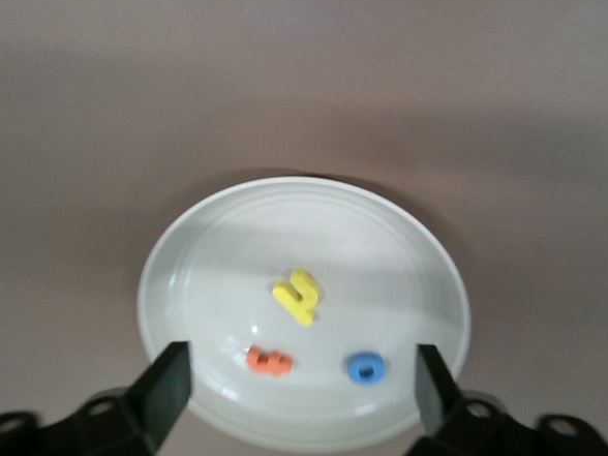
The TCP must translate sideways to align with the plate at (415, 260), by 6.0 centimeters right.
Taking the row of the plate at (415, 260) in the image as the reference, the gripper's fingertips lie below it.
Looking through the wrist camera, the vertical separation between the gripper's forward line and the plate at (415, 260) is 2.1 centimeters up.
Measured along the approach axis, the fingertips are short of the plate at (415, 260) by 7.5 centimeters.
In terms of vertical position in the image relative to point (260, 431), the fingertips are further up.
